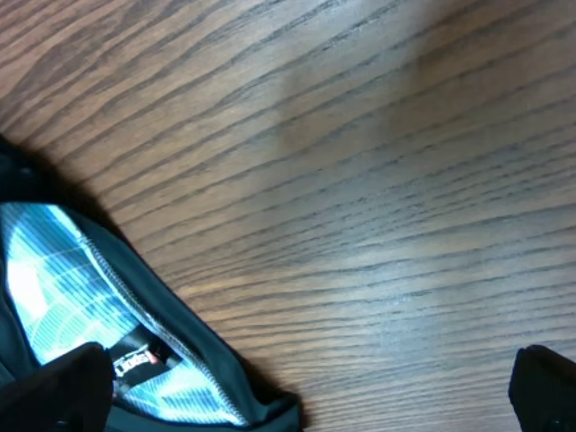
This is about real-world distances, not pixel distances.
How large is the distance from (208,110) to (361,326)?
0.120 m

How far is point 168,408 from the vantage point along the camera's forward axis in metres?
0.239

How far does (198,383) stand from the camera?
0.227 meters

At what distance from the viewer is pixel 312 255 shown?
0.190 meters

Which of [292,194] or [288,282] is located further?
[288,282]

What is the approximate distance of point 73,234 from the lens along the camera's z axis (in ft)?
0.668

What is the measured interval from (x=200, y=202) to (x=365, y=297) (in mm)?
85

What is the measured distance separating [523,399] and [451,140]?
9.1 cm

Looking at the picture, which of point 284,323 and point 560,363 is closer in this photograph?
point 560,363

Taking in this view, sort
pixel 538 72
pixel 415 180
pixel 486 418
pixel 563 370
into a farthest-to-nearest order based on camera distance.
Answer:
pixel 486 418, pixel 415 180, pixel 538 72, pixel 563 370

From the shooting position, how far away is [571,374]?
7.4cm

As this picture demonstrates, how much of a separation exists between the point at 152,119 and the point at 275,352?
130 millimetres

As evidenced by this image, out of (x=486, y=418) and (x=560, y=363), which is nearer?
(x=560, y=363)

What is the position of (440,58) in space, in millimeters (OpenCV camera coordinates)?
(51, -52, 138)

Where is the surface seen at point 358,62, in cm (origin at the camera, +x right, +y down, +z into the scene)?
(2.5, -5.3, 14.6)

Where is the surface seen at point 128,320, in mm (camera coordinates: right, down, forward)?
(-78, 52, 217)

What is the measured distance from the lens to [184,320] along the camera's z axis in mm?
223

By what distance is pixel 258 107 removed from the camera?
0.535 feet

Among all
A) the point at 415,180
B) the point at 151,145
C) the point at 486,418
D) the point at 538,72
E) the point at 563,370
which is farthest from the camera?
the point at 486,418

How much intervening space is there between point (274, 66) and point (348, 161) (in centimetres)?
4.5

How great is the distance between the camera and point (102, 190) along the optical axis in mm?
201

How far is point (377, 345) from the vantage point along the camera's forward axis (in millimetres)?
206

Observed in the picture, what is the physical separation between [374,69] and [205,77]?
6.3cm
